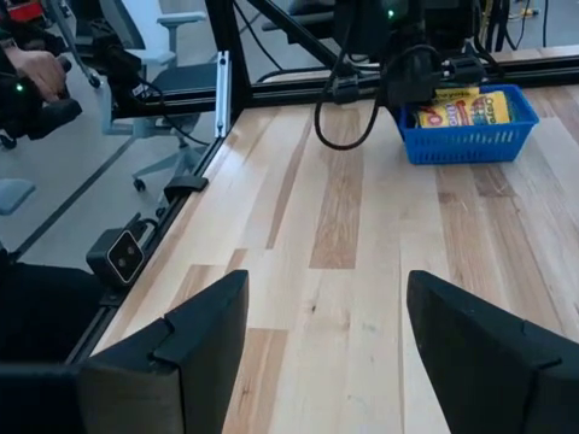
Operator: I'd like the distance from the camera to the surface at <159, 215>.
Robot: 51.1 centimetres.
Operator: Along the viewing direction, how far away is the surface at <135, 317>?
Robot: 38.2 centimetres.
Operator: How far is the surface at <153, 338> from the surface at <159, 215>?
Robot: 46.8 centimetres.
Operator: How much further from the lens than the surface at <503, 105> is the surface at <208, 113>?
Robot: 29.8 centimetres.
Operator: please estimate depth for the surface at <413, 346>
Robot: 31.1 centimetres.
